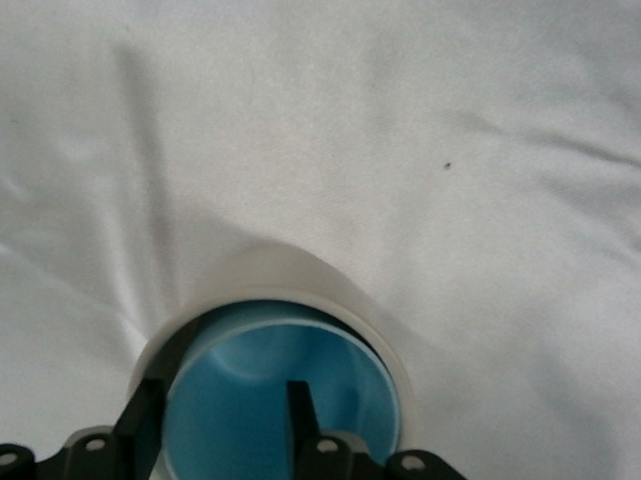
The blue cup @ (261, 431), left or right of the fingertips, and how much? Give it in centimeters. Close to 1.4 cm right.
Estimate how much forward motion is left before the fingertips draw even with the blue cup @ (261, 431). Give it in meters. 0.032 m ahead.
